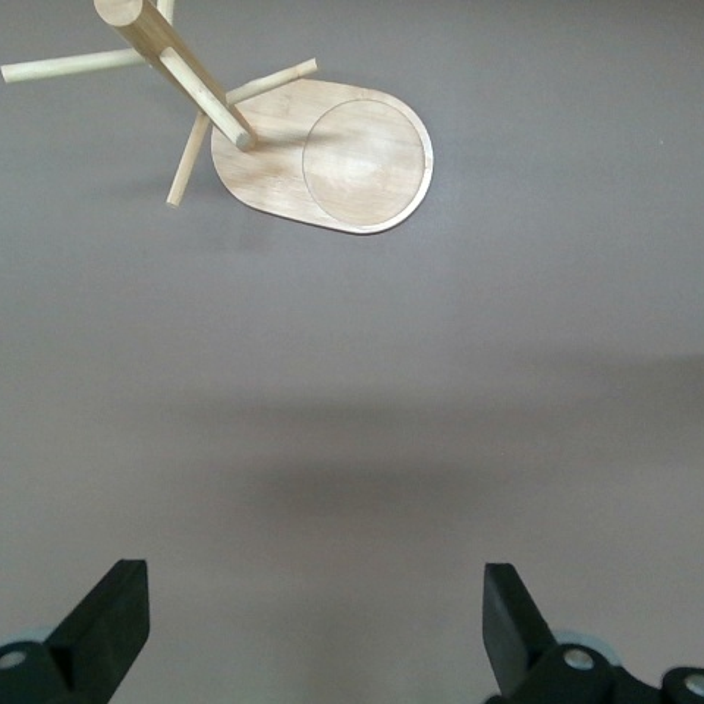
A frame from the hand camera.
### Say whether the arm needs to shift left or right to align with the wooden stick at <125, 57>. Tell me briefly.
The answer is left.

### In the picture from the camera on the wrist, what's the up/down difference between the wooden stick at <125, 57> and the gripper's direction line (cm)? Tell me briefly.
A correction of 22.4 centimeters up.

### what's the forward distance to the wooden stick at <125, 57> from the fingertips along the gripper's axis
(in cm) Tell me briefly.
18.8 centimeters forward.

